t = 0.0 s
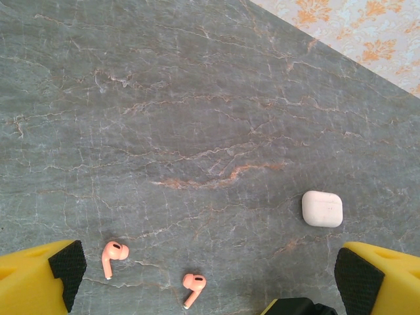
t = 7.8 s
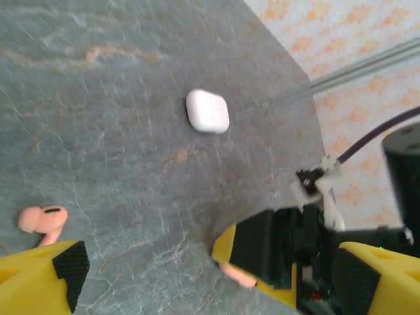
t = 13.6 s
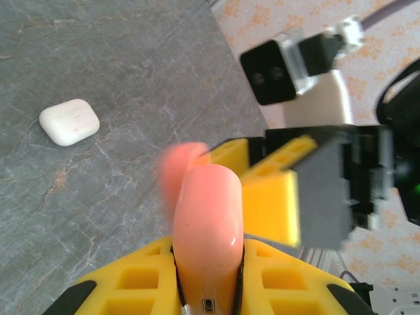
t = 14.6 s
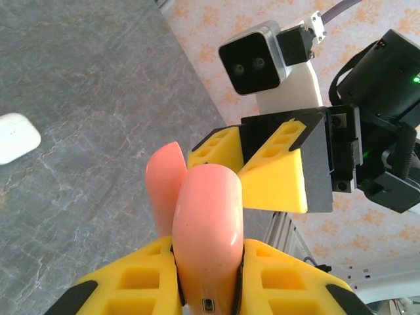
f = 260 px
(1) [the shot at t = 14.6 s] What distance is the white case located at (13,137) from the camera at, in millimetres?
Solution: Roughly 266 mm.
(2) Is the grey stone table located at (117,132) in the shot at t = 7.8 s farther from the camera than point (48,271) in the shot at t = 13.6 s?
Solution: No.
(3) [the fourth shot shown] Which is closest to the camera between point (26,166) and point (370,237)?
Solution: Point (26,166).
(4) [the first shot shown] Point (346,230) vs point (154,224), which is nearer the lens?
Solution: Point (154,224).
